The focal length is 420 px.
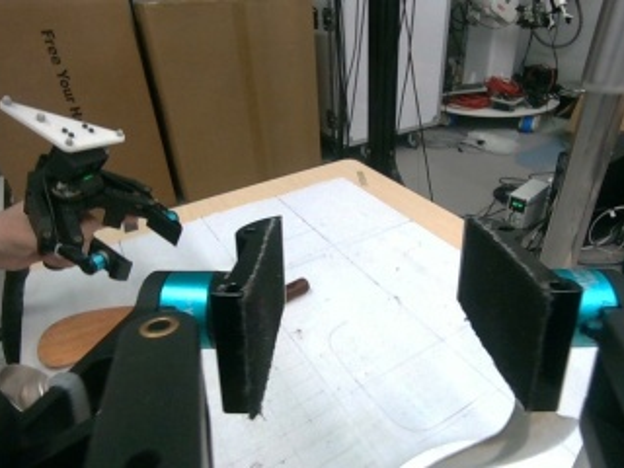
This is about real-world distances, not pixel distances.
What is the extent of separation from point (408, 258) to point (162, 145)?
5.919 feet

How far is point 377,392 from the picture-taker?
378 millimetres

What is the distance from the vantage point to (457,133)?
285.5cm

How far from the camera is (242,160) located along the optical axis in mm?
2177

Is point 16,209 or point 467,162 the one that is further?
point 467,162

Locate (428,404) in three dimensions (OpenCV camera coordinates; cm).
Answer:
(10.1, 14.8, 36.3)

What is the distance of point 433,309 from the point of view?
0.462 m

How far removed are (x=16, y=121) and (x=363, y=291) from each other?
182.6 centimetres

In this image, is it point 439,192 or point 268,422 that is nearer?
point 268,422

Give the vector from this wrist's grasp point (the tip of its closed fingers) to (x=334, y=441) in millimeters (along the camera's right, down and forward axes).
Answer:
(5, 161, 230)

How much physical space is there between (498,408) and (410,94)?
97.07 inches

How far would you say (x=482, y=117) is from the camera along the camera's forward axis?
10.038 ft

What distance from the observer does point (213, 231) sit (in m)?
0.644

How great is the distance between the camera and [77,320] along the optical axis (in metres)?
0.482

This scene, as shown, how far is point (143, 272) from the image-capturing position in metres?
0.566

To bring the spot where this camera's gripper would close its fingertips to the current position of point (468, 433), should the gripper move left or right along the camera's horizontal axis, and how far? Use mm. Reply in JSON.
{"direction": "right", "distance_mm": 114}

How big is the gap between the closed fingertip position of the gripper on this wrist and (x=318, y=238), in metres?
0.489

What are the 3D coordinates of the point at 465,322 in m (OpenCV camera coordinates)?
(0.162, 0.094, 0.441)

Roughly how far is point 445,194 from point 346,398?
1945 mm

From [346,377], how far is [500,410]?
0.445ft

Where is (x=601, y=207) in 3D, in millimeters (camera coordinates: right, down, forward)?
(1090, -99, 1537)

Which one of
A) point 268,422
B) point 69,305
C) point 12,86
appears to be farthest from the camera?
point 12,86

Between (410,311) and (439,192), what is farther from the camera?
(439,192)

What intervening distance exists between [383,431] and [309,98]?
2.076 metres

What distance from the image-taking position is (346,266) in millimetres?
542

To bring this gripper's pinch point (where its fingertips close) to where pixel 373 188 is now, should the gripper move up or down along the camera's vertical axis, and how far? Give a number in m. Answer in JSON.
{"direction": "up", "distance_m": 0.092}

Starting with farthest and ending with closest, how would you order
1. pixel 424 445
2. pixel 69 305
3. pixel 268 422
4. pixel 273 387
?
pixel 69 305
pixel 273 387
pixel 268 422
pixel 424 445
